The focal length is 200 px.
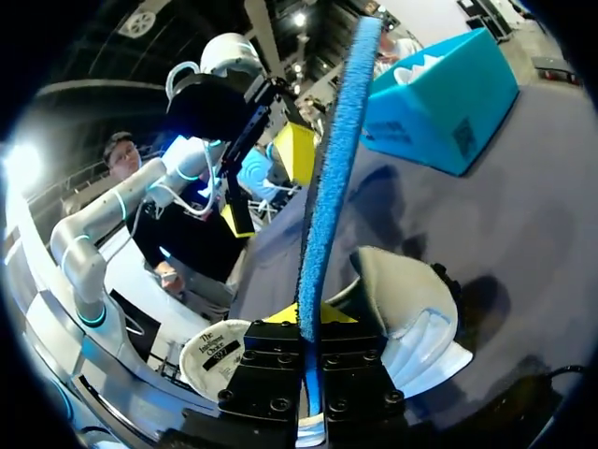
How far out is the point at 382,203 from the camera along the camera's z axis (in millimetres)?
315

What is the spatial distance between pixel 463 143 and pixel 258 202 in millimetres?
4376

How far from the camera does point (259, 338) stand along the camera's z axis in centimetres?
7.1

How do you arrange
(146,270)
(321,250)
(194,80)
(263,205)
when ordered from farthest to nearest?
(263,205) → (146,270) → (194,80) → (321,250)

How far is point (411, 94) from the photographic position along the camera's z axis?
156 mm

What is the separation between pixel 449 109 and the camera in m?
0.16

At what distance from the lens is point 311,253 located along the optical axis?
68 millimetres

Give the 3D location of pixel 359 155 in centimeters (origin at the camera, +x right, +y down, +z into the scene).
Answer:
(13.8, -21.7, 53.6)

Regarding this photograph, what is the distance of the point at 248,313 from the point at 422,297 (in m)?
0.46

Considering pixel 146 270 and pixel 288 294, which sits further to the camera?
pixel 146 270

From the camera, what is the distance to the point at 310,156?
12.5 centimetres

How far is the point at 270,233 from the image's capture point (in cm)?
75.1

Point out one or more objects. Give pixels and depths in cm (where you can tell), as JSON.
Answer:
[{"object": "insole", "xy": [332, 179]}, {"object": "shoe", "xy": [411, 317], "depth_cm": 7.9}]

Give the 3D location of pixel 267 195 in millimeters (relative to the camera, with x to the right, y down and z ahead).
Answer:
(-749, -593, 3236)

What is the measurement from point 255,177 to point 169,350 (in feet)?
9.82

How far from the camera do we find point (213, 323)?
8.731 feet

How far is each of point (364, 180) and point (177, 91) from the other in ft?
1.26

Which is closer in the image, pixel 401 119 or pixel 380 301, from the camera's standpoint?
pixel 380 301
